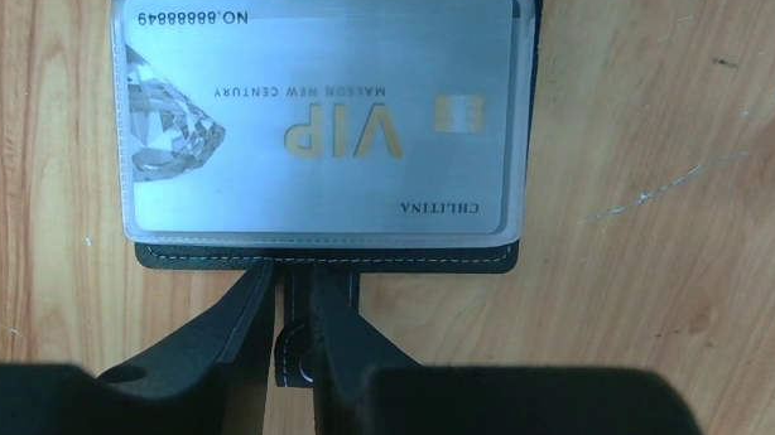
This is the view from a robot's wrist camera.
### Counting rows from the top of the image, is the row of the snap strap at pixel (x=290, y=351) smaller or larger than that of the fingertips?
larger

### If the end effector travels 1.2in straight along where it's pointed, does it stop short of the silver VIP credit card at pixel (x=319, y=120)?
no

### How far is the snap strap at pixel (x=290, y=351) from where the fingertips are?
approx 22mm

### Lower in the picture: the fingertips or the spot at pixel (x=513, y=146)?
the fingertips

